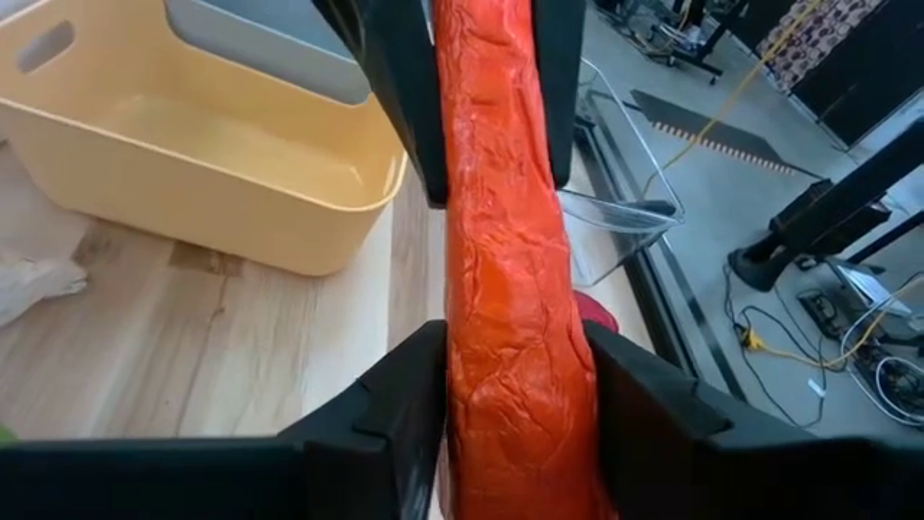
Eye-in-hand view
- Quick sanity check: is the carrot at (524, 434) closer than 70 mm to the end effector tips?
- yes
